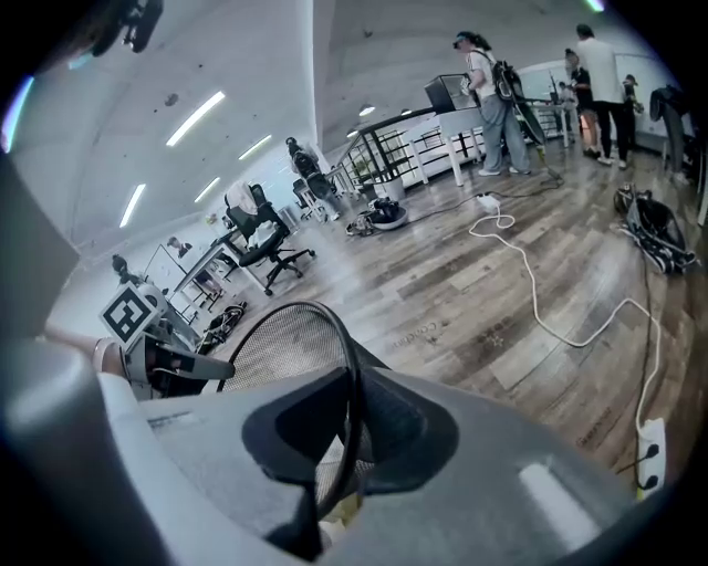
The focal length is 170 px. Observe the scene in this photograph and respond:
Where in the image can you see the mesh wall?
(283, 344)

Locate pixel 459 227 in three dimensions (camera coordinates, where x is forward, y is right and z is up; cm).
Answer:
(96.2, 68.2, 38.1)

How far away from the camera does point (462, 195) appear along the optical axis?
128.7 cm

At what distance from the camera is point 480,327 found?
489mm

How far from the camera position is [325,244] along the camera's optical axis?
1984 mm

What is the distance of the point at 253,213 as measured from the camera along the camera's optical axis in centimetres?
160.4

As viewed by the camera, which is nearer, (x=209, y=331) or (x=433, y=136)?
(x=209, y=331)

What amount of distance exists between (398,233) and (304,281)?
0.912 m

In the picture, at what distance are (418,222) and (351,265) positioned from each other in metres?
0.655

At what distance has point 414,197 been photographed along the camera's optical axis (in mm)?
1818

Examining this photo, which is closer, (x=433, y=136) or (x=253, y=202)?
(x=253, y=202)

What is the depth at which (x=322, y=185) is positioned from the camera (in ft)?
8.623

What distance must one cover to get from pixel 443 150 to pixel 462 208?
1.806 m

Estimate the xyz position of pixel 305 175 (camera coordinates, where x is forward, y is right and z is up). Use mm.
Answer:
(2541, -868, 1919)

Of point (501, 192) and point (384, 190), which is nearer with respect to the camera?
point (501, 192)

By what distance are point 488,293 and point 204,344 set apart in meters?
2.381

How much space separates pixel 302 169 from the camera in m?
2.478

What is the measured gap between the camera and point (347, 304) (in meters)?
0.938
